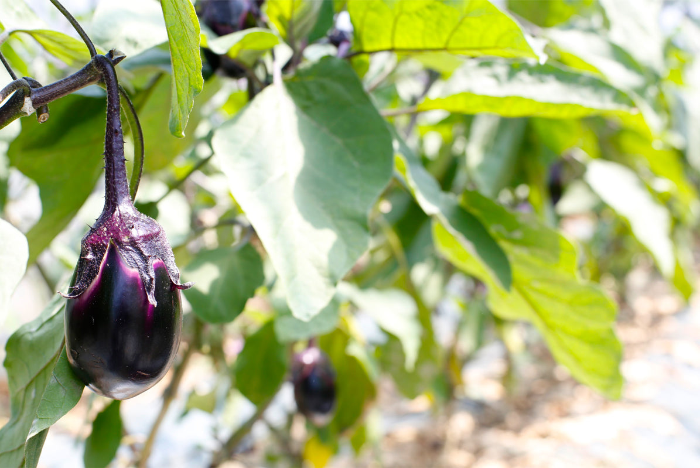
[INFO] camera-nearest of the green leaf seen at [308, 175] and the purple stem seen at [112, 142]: the purple stem
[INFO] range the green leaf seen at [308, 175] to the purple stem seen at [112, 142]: 157 mm
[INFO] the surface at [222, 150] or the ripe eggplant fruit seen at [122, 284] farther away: the surface at [222, 150]
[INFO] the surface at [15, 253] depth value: 405 mm
